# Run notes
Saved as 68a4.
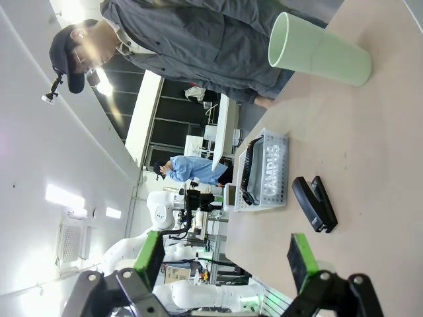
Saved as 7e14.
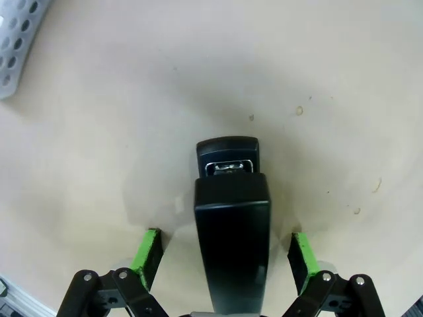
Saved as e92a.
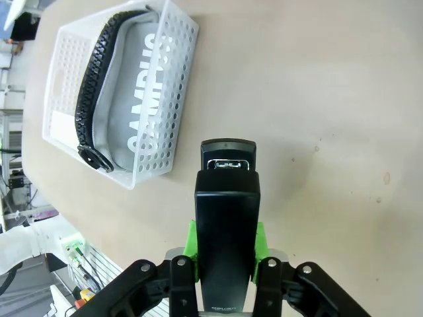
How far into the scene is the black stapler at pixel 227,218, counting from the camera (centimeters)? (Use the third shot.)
10.2cm
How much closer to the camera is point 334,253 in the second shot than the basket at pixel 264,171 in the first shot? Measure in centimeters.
47.6cm
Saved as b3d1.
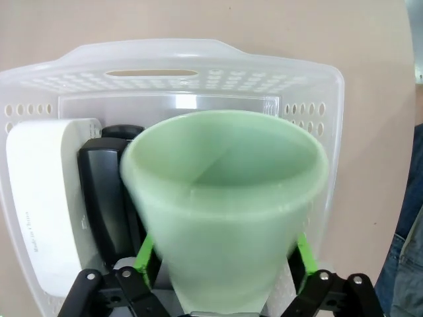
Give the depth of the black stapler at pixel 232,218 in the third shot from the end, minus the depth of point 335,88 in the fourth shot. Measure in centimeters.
-3.6cm
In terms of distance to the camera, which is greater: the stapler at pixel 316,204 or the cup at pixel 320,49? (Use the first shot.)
The stapler
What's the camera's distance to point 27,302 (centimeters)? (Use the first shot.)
156.2cm
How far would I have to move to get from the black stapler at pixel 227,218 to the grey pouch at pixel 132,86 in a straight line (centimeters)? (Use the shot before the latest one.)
21.8cm
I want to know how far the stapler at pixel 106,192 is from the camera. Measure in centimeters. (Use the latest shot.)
14.5cm
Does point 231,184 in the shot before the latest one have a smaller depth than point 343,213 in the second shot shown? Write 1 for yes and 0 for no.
1
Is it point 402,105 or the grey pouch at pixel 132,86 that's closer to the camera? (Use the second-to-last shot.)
Point 402,105
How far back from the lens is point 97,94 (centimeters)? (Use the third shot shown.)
23.2cm
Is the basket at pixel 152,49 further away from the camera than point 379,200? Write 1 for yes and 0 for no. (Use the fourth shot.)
0
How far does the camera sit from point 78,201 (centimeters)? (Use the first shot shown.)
289.6cm
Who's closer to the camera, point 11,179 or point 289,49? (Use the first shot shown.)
Point 289,49
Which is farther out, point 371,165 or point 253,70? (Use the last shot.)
Point 371,165
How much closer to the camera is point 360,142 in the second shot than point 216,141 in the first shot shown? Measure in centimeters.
214.2cm
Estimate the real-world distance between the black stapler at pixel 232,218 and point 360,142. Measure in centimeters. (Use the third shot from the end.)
9.7cm
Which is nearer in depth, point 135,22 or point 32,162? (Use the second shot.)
Point 135,22
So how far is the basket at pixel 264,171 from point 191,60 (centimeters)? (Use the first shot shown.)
40.6cm
